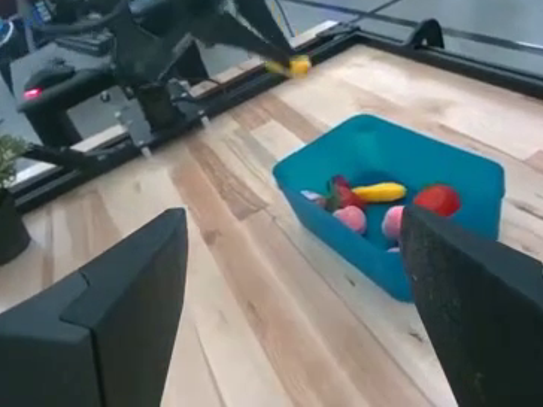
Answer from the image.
<question>How far does the small pink round fruit at pixel 388,230 lie from the point of view of this shot in inches? Round it. Answer in JSON.</question>
<answer>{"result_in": 17}</answer>
<question>Figure out whether the small pink round fruit at pixel 388,230 lies left or right of the hand. Answer in JSON.</question>
<answer>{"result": "right"}</answer>
<question>In the gripper frame, how far must I translate up or down so I'm aligned with the small pink round fruit at pixel 388,230 in inches? Round it. Answer in JSON. Use signs: + is down.</question>
<answer>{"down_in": 7}</answer>
